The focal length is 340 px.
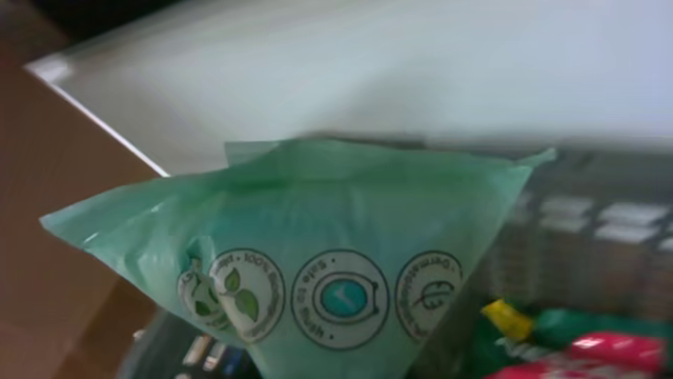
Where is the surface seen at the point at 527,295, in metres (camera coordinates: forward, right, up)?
(0.361, 0.207, -0.114)

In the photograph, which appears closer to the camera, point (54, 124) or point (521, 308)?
point (521, 308)

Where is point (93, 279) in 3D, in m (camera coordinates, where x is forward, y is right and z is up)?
(0.787, -0.560, -0.212)

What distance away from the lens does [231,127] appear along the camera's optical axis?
54.9cm

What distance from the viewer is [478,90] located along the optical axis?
0.323 meters

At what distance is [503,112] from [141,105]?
0.591m

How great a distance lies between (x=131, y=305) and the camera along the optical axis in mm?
728

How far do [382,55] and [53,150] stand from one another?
74.8 cm

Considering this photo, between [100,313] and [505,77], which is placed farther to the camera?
[100,313]

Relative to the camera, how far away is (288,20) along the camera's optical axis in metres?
0.346

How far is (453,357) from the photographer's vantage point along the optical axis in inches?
15.02

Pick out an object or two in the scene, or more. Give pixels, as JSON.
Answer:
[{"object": "pale green packet", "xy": [337, 274]}]

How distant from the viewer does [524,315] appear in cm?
36.9

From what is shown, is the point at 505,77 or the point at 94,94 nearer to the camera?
the point at 505,77

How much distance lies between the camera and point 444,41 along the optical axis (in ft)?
0.979

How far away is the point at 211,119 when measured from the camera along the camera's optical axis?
55.5 centimetres

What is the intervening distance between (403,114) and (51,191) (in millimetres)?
762

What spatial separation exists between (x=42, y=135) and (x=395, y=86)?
75.2 centimetres
